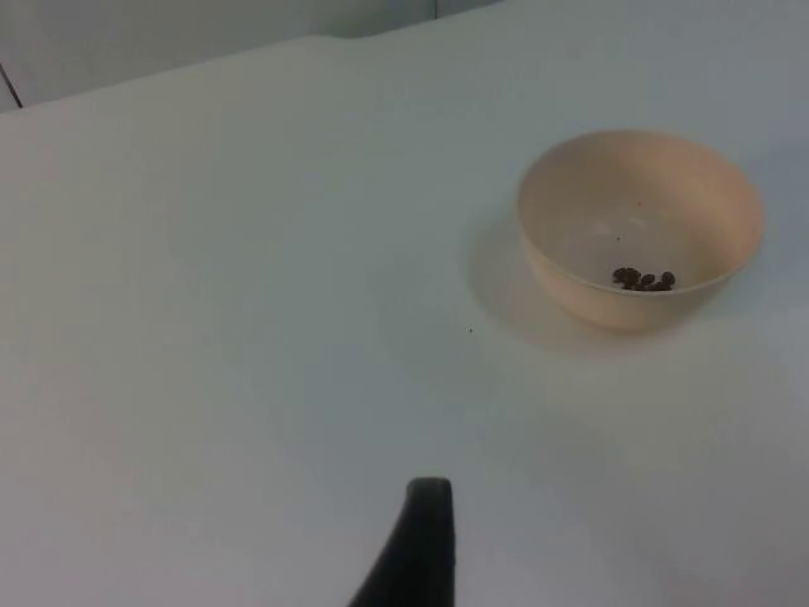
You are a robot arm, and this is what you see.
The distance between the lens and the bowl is 54.3 cm.
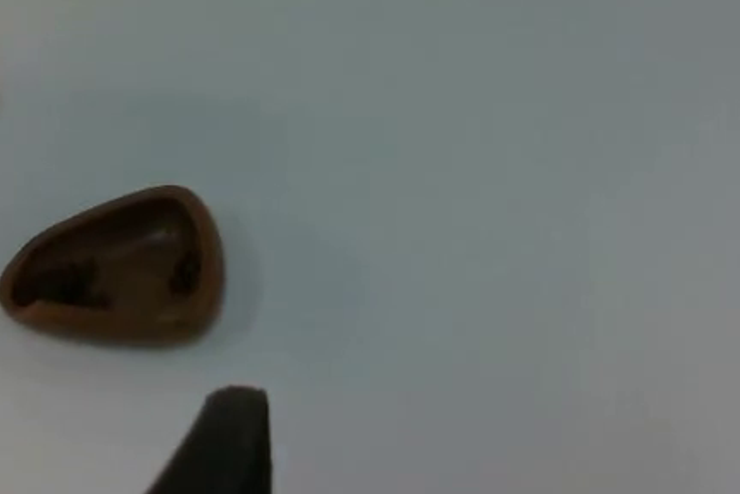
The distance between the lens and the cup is 46.3 cm.
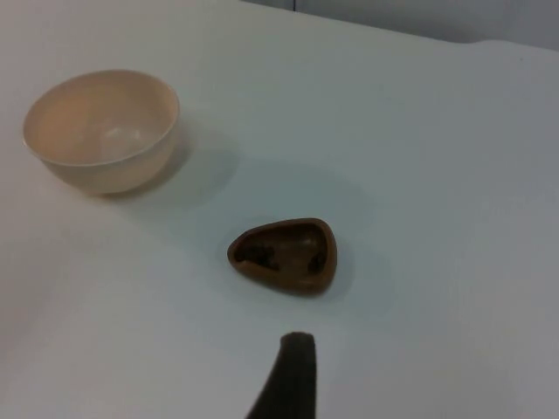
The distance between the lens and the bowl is 57.6 cm.
